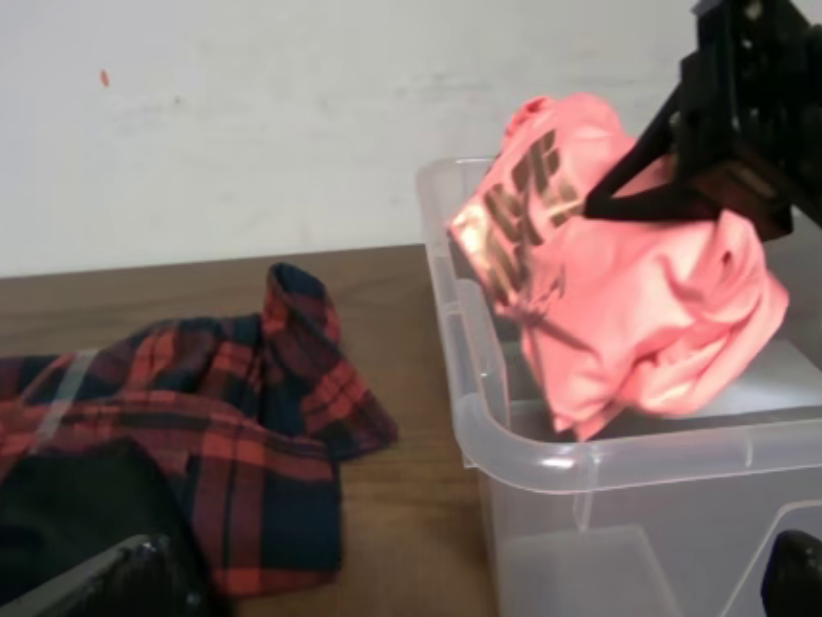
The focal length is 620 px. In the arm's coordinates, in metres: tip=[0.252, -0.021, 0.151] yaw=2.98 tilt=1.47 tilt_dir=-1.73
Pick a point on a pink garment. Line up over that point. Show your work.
Pink garment: at (644, 299)
Where the gripper would land: below the picture
Gap right in the picture ≈ 0.079 m
Gap up in the picture ≈ 0.164 m
Picture right, in the arm's axes = (cos(yaw), sin(yaw)) = (cos(2.98), sin(2.98)) = (-0.987, 0.161)
Picture up, in the arm's axes = (-sin(yaw), cos(yaw)) = (-0.161, -0.987)
Move = gap right × picture right + gap up × picture up = 0.079 × (-0.987, 0.161) + 0.164 × (-0.161, -0.987) = (-0.104, -0.149) m
Target = tip + move = (0.252, -0.021) + (-0.104, -0.149) = (0.148, -0.170) m
Distance to move = √((-0.104)² + (-0.149)²) = 0.182 m
Lined up already (within 0.02 m)? 0.182 ≥ 0.02, so no
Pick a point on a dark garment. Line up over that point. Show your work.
Dark garment: at (73, 501)
Where the gripper would land: below the picture
Gap right in the picture ≈ -0.155 m
Gap up in the picture ≈ 0.117 m
Picture right, in the arm's axes = (cos(yaw), sin(yaw)) = (cos(2.98), sin(2.98)) = (-0.987, 0.161)
Picture up, in the arm's axes = (-sin(yaw), cos(yaw)) = (-0.161, -0.987)
Move = gap right × picture right + gap up × picture up = -0.155 × (-0.987, 0.161) + 0.117 × (-0.161, -0.987) = (0.134, -0.140) m
Target = tip + move = (0.252, -0.021) + (0.134, -0.140) = (0.386, -0.161) m
Distance to move = √(0.134² + (-0.140)²) = 0.194 m
Lined up already (within 0.02 m)? 0.194 ≥ 0.02, so no
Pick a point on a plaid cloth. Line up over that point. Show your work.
Plaid cloth: at (234, 393)
Where the gripper would land: below the picture
Gap right in the picture ≈ -0.119 m
Gap up in the picture ≈ 0.208 m
Picture right, in the arm's axes = (cos(yaw), sin(yaw)) = (cos(2.98), sin(2.98)) = (-0.987, 0.161)
Picture up, in the arm's axes = (-sin(yaw), cos(yaw)) = (-0.161, -0.987)
Move = gap right × picture right + gap up × picture up = -0.119 × (-0.987, 0.161) + 0.208 × (-0.161, -0.987) = (0.084, -0.224) m
Target = tip + move = (0.252, -0.021) + (0.084, -0.224) = (0.336, -0.245) m
Distance to move = √(0.084² + (-0.224)²) = 0.239 m
Lined up already (within 0.02 m)? 0.239 ≥ 0.02, so no
